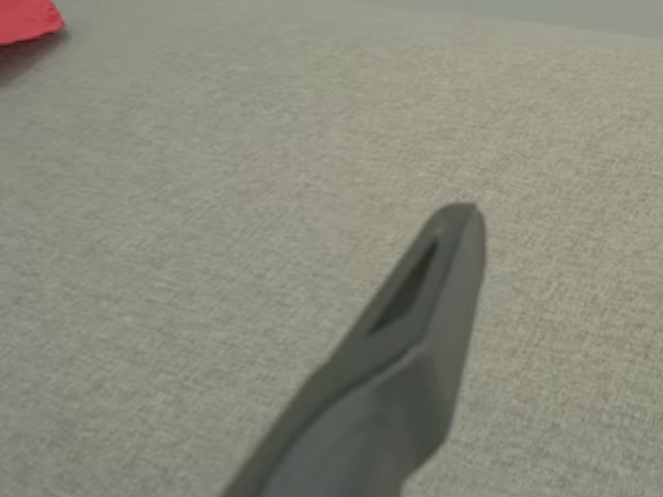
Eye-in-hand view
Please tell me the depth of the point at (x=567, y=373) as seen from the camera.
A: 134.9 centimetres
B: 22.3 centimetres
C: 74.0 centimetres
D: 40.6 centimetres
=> B
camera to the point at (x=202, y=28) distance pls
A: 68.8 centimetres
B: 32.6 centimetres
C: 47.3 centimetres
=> C
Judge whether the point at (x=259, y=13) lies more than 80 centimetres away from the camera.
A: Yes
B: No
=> B
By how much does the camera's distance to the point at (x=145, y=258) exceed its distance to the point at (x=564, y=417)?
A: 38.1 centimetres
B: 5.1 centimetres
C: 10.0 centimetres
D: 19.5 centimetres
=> C
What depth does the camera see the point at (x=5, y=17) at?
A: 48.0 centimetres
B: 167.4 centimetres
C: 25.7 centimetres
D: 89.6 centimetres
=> A
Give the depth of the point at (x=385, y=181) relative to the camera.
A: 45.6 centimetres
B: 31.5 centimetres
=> B
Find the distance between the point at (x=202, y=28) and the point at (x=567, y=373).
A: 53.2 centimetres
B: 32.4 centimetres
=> B
